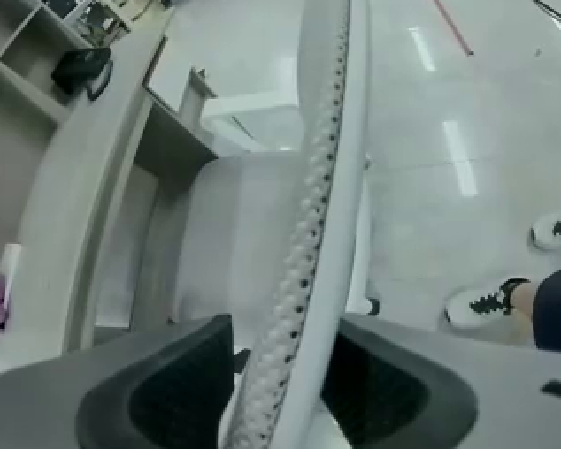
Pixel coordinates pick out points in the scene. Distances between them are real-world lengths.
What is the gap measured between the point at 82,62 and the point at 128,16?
7.658ft

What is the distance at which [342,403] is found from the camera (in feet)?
0.33

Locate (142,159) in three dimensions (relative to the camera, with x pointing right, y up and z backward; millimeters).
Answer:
(-512, 232, -892)

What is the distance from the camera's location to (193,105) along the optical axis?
0.77 m

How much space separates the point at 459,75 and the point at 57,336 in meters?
1.50

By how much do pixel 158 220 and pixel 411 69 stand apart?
1.23m

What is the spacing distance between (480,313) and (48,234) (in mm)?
1110

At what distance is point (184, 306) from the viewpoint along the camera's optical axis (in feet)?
1.98

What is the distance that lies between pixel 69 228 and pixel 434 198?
1019 millimetres

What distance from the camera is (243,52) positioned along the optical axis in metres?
1.44

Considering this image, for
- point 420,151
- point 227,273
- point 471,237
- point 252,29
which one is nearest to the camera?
point 227,273

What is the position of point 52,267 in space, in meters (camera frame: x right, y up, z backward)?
(-0.436, -0.095, -0.416)

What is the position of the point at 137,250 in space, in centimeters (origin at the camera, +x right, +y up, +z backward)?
(-53.2, -10.5, -92.0)

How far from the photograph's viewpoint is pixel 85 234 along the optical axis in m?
0.41

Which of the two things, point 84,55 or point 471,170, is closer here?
point 84,55

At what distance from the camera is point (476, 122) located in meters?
0.83

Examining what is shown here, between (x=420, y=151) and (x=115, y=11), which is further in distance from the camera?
(x=115, y=11)

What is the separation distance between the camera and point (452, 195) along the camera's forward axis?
81.7 cm

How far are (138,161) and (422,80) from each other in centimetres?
120.6

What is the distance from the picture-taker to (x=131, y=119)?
0.53 m

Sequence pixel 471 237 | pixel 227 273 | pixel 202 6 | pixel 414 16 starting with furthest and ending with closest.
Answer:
pixel 202 6, pixel 414 16, pixel 471 237, pixel 227 273

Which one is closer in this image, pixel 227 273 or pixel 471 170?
pixel 227 273

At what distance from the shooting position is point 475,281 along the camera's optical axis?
2.376 feet
